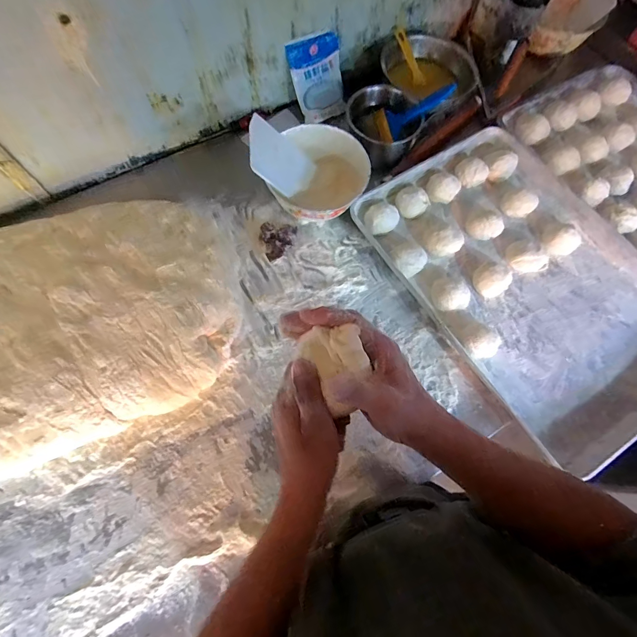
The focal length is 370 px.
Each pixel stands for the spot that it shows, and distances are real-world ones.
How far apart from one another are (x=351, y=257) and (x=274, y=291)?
16.6 centimetres

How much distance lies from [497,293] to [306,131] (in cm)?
47.8

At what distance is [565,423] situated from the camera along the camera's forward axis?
618mm

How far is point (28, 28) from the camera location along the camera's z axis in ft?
1.727

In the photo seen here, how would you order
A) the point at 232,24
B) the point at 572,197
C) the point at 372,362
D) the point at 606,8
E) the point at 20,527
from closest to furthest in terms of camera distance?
the point at 372,362
the point at 20,527
the point at 232,24
the point at 572,197
the point at 606,8

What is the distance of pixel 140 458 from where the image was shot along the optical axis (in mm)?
588

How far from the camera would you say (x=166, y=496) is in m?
0.570

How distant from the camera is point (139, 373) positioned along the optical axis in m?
0.581

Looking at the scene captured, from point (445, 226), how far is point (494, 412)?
355mm

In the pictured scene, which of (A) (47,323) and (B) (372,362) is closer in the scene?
(B) (372,362)

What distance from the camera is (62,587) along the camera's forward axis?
528 millimetres

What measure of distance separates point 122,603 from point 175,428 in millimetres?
237

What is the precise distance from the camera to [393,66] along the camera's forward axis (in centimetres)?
86.6

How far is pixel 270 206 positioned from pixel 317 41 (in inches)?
13.73

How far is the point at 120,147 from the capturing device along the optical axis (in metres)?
0.740

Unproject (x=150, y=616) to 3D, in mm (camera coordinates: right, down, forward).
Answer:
(-232, 411, 515)

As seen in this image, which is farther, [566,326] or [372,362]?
[566,326]

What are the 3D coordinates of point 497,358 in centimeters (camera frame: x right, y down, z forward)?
(31.4, 7.1, 65.3)

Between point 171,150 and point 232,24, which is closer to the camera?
point 232,24

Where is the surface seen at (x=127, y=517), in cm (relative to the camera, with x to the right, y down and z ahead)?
(-28.7, 29.7, 55.9)

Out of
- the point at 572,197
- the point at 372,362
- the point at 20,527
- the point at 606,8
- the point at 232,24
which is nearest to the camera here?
the point at 372,362

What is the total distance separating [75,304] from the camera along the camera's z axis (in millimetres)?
605

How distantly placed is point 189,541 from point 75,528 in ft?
0.564
